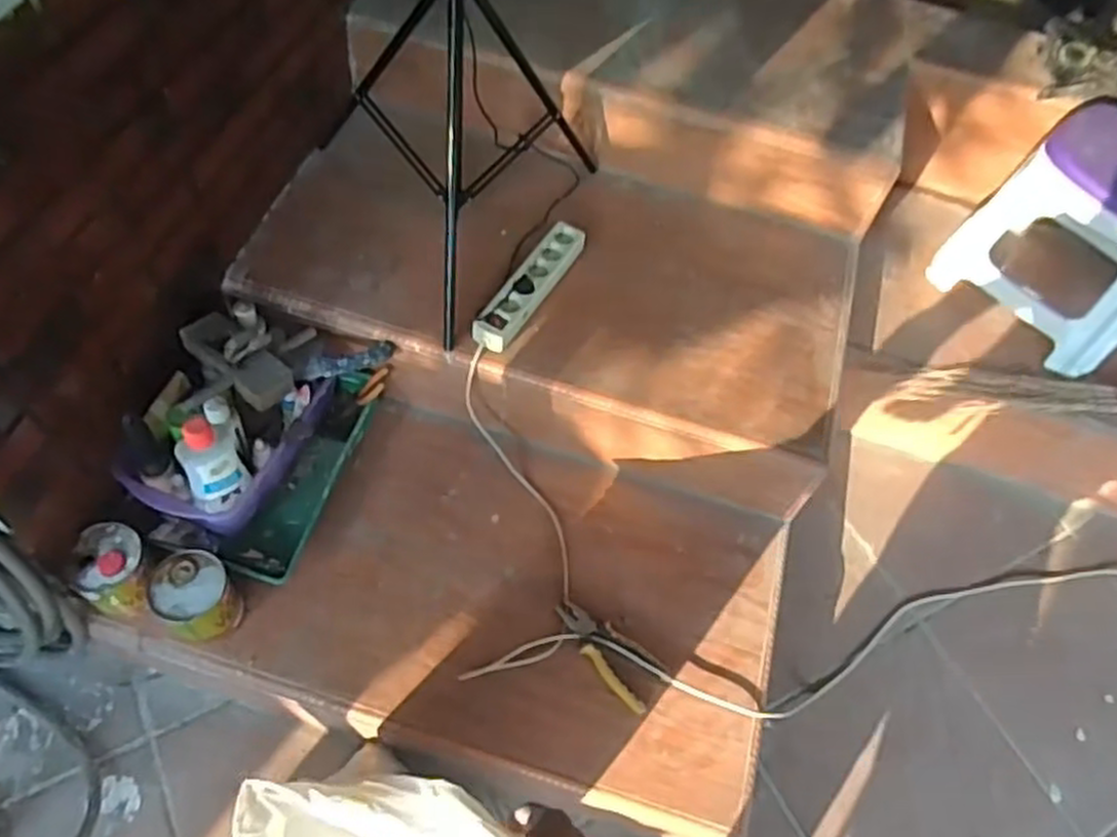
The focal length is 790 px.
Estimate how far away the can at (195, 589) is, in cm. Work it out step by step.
Edges: (147, 600), (243, 600)
Actual size across the line of sight ≈ 13.3 cm
Size in the image = 243 − 147 = 96 px
Depth = focal length × actual size / size in the image = 790 × 13.3 / 96 = 109.4 cm
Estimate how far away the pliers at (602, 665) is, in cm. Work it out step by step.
Edges: (561, 603), (643, 714)
Actual size across the line of sight ≈ 20.4 cm
Size in the image = √((643 − 561)² + (714 − 603)²) = 138 px
Depth = focal length × actual size / size in the image = 790 × 20.4 / 138 = 116.8 cm
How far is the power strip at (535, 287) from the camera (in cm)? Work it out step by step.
Edges: (578, 228), (480, 346)
Actual size across the line of sight ≈ 24.7 cm
Size in the image = √((578 − 480)² + (346 − 228)²) = 153 px
Depth = focal length × actual size / size in the image = 790 × 24.7 / 153 = 127.5 cm
